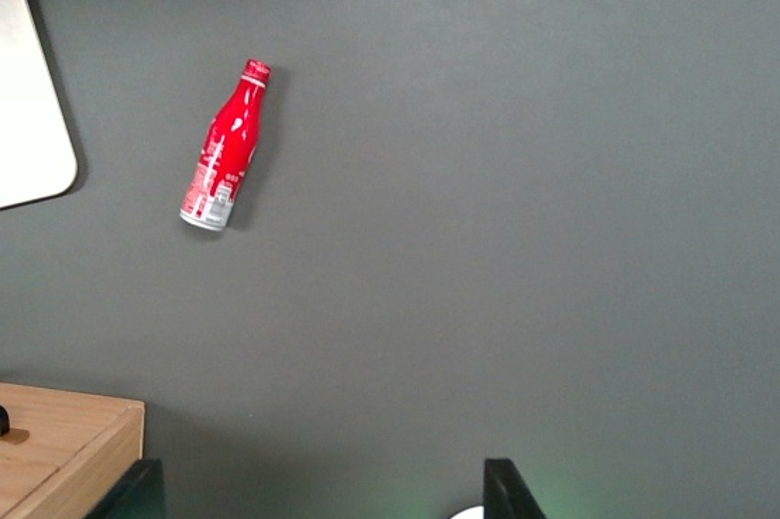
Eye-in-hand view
Tip to tip, the bottle at (x=230, y=140) measures about 7.5 inches.
From the image, the width of the bottle at (x=230, y=140) is estimated at 2.1 inches.
